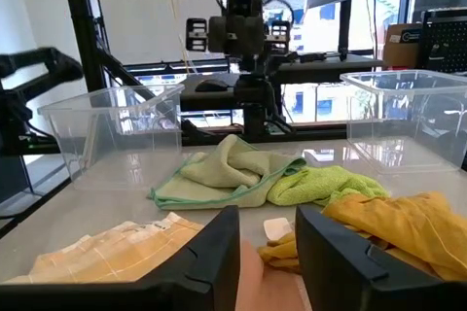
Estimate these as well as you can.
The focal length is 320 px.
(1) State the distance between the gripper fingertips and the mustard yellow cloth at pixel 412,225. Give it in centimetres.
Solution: The gap between the jaw tips and the mustard yellow cloth at pixel 412,225 is about 22.1 centimetres.
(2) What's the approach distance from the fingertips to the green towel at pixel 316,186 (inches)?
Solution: The forward offset of the green towel at pixel 316,186 from the gripper's fingertips along the tool axis is 12.5 inches.
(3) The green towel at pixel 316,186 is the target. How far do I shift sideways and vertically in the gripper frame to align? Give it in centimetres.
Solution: To center the green towel at pixel 316,186 on the tool axis, the gripper moves 9.7 centimetres right and 13.1 centimetres down.
